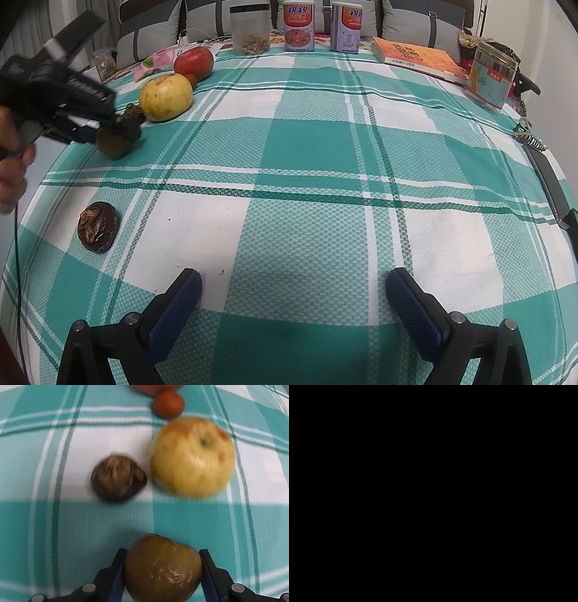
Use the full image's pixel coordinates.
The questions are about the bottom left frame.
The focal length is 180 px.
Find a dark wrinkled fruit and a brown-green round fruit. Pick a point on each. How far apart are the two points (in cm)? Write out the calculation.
Dark wrinkled fruit: at (118, 477), depth ~ 11.8 cm
Brown-green round fruit: at (162, 573), depth ~ 8.2 cm
Gap in the image plane ~ 6.0 cm
Depth gap = 11.8 - 8.2 = 3.6 cm
Straight-line distance = sqrt(gap in the image plane**2 + depth gap**2) = sqrt(6.0**2 + 3.6**2) = 7.0 cm
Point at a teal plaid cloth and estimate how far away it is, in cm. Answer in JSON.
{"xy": [19, 535], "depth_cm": 11.2}
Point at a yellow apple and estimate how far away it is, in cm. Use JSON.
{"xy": [191, 457], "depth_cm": 10.7}
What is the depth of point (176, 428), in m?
0.109
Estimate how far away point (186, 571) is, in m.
0.085
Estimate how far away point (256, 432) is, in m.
0.198
